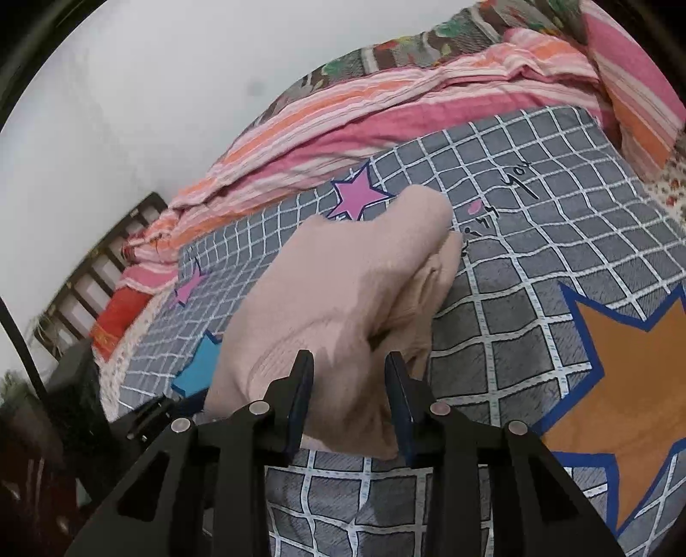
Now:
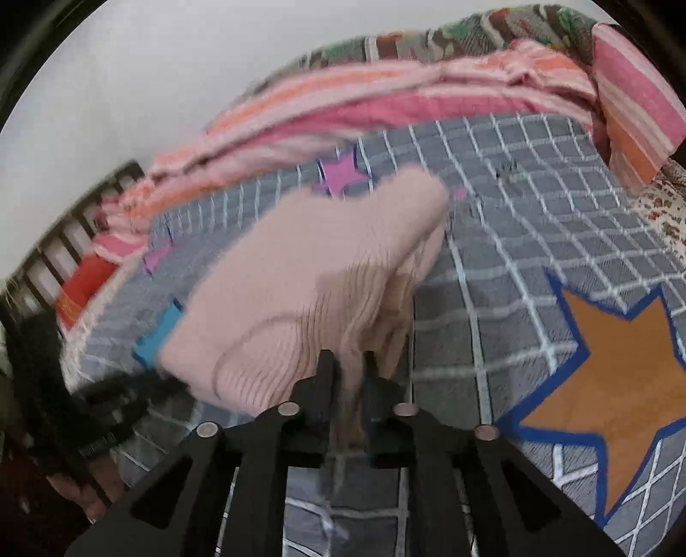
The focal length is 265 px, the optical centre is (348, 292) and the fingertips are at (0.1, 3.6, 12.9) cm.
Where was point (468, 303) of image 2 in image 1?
[483, 328]
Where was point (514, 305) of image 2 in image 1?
[528, 327]
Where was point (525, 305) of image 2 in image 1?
[539, 326]
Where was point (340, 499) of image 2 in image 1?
[364, 517]
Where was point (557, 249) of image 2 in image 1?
[573, 257]
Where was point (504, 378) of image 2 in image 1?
[516, 403]
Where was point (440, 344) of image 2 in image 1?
[456, 371]
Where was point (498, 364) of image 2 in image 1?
[510, 389]
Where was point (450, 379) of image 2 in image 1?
[464, 405]
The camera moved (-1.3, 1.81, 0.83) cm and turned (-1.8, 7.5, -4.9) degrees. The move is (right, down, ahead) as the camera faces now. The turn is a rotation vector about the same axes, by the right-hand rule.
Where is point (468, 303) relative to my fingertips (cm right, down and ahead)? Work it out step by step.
Same point in image 1: (483, 328)
Lens distortion: too large to triangulate
Depth by eye ≈ 16.5 cm
Right of the camera ≈ 8.1 cm
Down from the camera ≈ 0.8 cm
Offset = (right, down, depth) - fingertips = (8.1, 0.8, 16.5) - (0.1, 3.6, 12.9) = (8.0, -2.8, 3.6) cm
Between the fingers? no
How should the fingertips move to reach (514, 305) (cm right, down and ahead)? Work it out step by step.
Same point in image 1: (528, 327)
Lens distortion: too large to triangulate
Depth by eye ≈ 14.8 cm
Right of the camera ≈ 10.8 cm
Down from the camera ≈ 0.8 cm
Offset = (right, down, depth) - fingertips = (10.8, 0.8, 14.8) - (0.1, 3.6, 12.9) = (10.7, -2.8, 1.9) cm
Between the fingers? no
